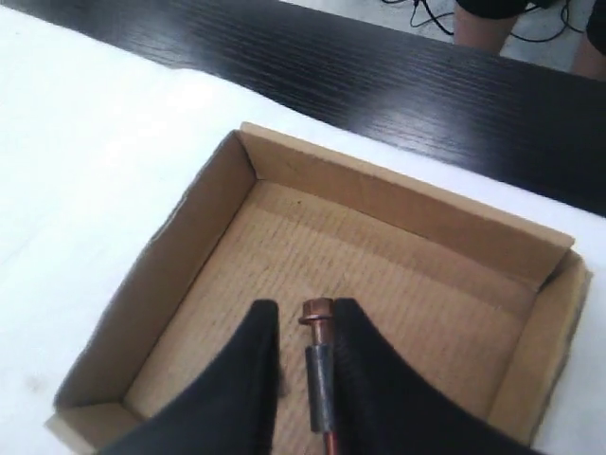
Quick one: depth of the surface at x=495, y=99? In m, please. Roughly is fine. 0.25 m
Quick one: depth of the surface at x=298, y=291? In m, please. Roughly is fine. 0.23 m
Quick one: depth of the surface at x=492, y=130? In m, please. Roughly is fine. 0.24 m
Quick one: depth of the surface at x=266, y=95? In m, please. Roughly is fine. 0.28 m
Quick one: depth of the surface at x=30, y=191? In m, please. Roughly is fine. 0.29 m
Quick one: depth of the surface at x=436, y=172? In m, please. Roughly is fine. 0.23 m
